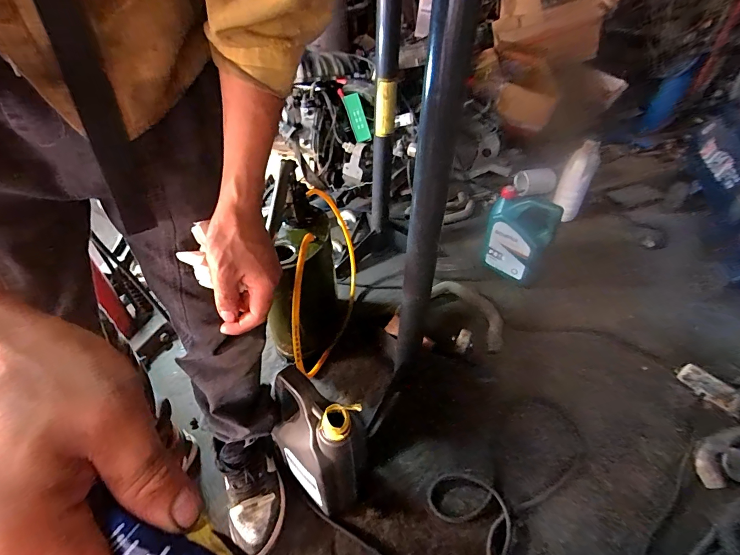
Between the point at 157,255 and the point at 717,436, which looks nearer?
the point at 157,255

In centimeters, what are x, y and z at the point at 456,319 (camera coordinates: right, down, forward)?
(27.8, 13.6, 118.6)

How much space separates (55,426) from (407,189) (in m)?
1.704

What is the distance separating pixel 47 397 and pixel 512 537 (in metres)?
0.834

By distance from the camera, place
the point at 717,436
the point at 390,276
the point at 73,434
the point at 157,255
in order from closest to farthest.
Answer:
the point at 73,434
the point at 157,255
the point at 717,436
the point at 390,276

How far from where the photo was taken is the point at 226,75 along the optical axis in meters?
0.330

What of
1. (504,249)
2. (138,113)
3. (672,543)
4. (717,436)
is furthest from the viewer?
(504,249)

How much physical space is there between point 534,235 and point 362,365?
2.372ft

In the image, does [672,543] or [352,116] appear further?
[352,116]

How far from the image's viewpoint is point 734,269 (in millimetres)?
1046

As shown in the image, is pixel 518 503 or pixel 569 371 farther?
pixel 569 371

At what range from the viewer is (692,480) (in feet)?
2.482

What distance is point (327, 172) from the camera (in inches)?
63.38

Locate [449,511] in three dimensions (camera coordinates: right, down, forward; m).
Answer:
(0.160, 0.470, 0.737)

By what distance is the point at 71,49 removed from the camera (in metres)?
0.299

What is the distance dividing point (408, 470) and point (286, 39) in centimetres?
81.3

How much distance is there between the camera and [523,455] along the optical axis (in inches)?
34.27

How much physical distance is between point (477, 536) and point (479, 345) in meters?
0.513

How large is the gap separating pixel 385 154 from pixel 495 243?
1.562ft

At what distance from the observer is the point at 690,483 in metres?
0.754

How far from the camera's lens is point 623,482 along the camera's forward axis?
78.4 centimetres

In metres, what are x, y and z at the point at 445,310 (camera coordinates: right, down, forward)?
(0.252, 0.111, 1.226)

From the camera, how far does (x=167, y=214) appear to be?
0.417 meters
